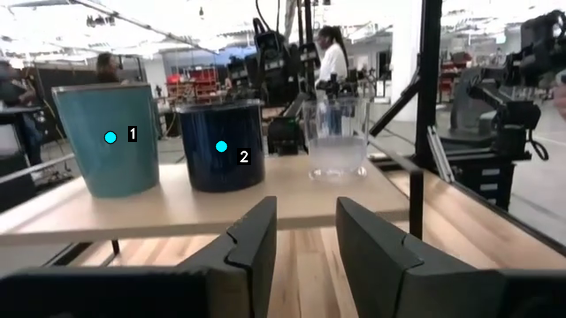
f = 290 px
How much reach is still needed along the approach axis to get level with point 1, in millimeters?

176 mm.

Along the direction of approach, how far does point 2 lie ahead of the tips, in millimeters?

174 mm.

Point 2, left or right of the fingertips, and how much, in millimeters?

73 mm to the left.

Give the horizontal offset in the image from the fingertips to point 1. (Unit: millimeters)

183 mm to the left.

